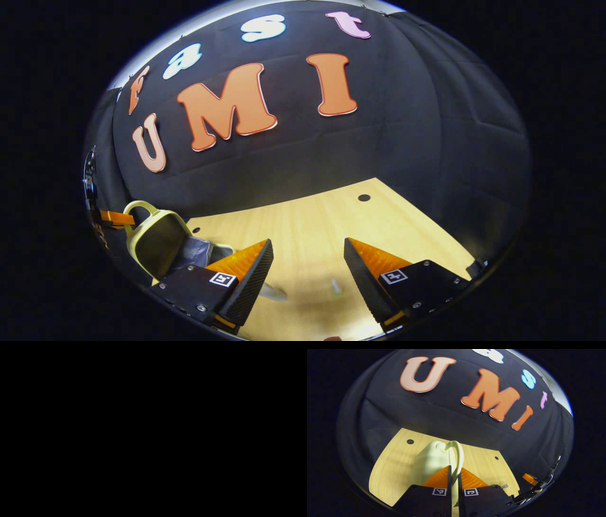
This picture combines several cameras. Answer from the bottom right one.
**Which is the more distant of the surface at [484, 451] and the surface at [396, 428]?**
the surface at [484, 451]

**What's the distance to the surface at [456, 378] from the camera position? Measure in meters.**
0.312 metres

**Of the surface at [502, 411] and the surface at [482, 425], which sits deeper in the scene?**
the surface at [482, 425]

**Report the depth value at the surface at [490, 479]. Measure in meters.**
0.443 metres

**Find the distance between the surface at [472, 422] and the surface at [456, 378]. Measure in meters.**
0.328 metres

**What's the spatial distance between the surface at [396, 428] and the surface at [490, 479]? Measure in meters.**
0.815 metres

